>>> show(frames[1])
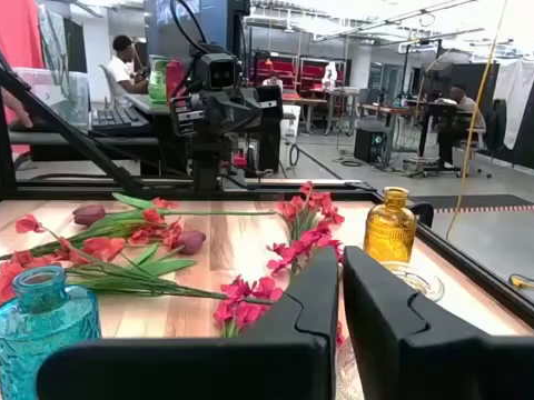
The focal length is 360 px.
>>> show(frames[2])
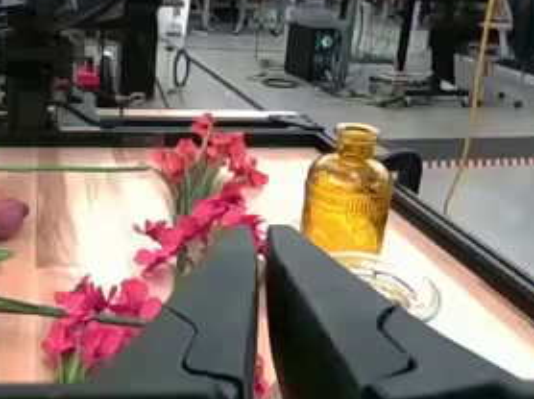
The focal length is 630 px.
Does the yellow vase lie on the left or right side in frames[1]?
Right.
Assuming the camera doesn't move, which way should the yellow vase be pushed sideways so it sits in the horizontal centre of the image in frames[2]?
Left.
